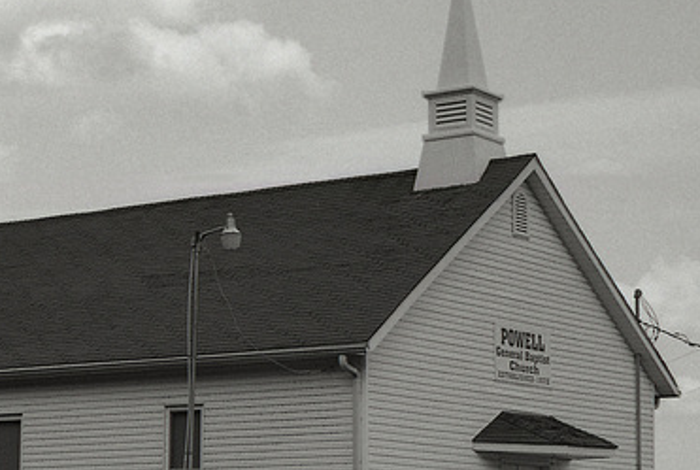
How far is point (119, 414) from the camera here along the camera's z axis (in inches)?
1286

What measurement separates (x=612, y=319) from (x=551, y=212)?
10.2 ft

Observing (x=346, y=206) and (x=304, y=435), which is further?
(x=346, y=206)

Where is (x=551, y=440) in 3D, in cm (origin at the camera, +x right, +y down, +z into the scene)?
(336, 343, 3295)

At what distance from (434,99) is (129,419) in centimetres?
838

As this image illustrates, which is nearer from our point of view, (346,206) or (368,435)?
(368,435)

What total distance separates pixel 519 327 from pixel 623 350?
14.2ft

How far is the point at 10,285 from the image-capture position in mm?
37976

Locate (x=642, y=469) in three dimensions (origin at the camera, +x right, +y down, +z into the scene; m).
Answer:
(5.63, 4.51, 38.18)

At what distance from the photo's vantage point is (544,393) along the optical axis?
3520 cm

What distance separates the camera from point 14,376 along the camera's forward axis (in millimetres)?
33444

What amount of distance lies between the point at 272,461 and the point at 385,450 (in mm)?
1842

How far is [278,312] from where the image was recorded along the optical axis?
3202 centimetres

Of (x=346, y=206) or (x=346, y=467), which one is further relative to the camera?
(x=346, y=206)

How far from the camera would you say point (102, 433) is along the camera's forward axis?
32754 mm

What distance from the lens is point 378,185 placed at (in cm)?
3664

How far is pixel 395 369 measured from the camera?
1216 inches

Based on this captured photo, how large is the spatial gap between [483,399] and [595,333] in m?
4.64

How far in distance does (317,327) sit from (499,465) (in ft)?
15.7

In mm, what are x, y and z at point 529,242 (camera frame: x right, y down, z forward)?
(3176, 137, 35190)

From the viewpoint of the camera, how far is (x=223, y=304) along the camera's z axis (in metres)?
33.3
